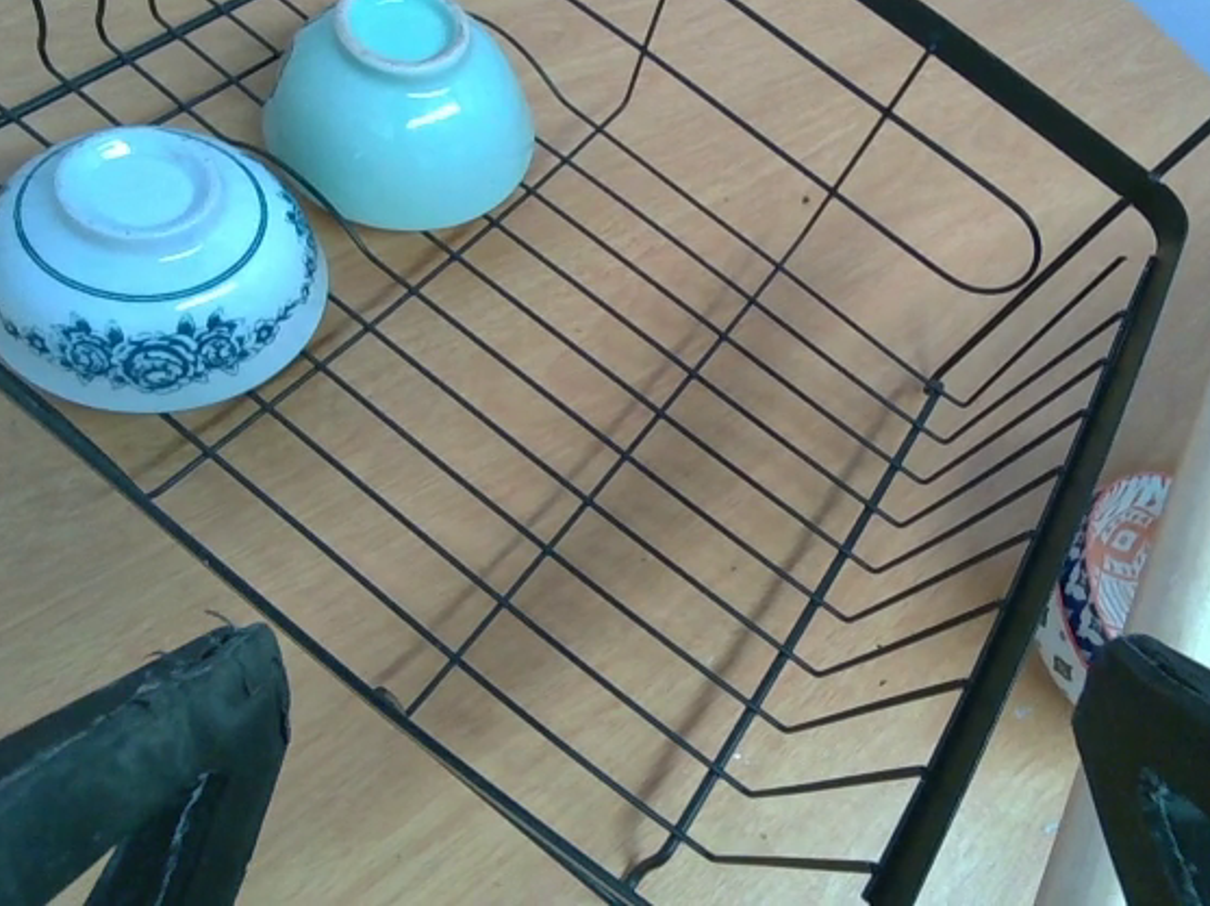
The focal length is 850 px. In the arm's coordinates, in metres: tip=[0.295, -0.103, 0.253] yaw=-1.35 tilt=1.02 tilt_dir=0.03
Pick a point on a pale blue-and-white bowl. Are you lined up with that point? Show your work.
Pale blue-and-white bowl: at (157, 277)
Spot straight below the gripper: (483, 812)
Gap right in the picture ~ -0.134 m
Gap up in the picture ~ 0.153 m
Picture right, in the arm's axes = (cos(yaw), sin(yaw)) = (cos(-1.35), sin(-1.35)) = (0.219, -0.976)
Picture up, in the arm's axes = (-sin(yaw), cos(yaw)) = (0.976, 0.219)
Move = gap right * picture right + gap up * picture up = -0.134 * (0.219, -0.976) + 0.153 * (0.976, 0.219) = (0.120, 0.164) m
Target = tip + move = (0.295, -0.103) + (0.120, 0.164) = (0.415, 0.061) m
Distance to move = sqrt(0.120**2 + 0.164**2) = 0.203 m
Lined up (within 0.02 m)? 0.203 >= 0.02, so no
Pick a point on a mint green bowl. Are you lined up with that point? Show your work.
Mint green bowl: at (400, 111)
Spot straight below the gripper: (483, 812)
Gap right in the picture ~ -0.071 m
Gap up in the picture ~ 0.249 m
Picture right, in the arm's axes = (cos(yaw), sin(yaw)) = (cos(-1.35), sin(-1.35)) = (0.219, -0.976)
Picture up, in the arm's axes = (-sin(yaw), cos(yaw)) = (0.976, 0.219)
Move = gap right * picture right + gap up * picture up = -0.071 * (0.219, -0.976) + 0.249 * (0.976, 0.219) = (0.227, 0.124) m
Target = tip + move = (0.295, -0.103) + (0.227, 0.124) = (0.522, 0.021) m
Distance to move = sqrt(0.227**2 + 0.124**2) = 0.259 m
Lined up (within 0.02 m)? 0.259 >= 0.02, so no
